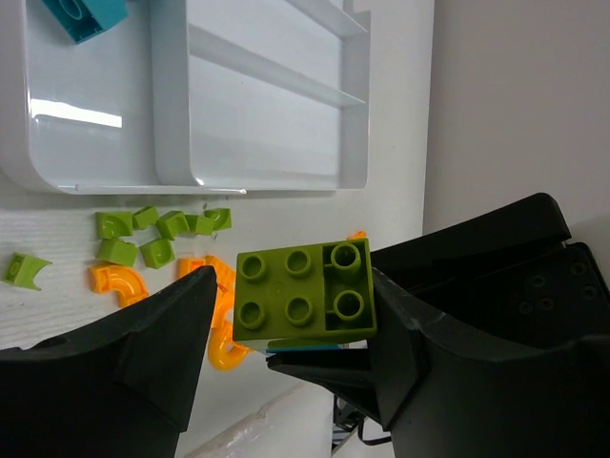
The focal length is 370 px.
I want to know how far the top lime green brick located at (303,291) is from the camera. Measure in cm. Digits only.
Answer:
12.3
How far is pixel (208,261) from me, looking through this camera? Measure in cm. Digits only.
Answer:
29.3
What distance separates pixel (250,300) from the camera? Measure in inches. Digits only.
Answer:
4.9
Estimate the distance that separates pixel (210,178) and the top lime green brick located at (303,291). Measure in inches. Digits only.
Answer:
7.6
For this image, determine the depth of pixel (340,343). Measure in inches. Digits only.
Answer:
5.0
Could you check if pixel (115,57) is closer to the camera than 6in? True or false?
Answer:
False.
